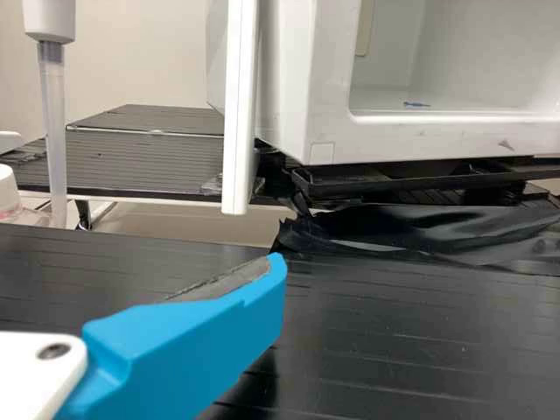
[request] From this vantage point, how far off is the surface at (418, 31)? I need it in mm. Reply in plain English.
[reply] Its depth is about 539 mm.
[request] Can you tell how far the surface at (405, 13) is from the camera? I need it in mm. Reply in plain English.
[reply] I'd say 529 mm.
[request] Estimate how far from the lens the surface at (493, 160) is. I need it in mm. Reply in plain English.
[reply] Depth: 340 mm.
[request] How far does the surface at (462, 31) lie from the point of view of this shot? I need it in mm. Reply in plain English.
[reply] Roughly 471 mm from the viewpoint.
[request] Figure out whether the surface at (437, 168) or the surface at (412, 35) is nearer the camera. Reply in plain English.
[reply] Going with the surface at (437, 168).
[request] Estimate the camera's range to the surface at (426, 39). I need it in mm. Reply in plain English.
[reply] Somewhere near 528 mm.
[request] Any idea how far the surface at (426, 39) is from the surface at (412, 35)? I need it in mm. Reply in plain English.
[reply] Around 22 mm, point to point.
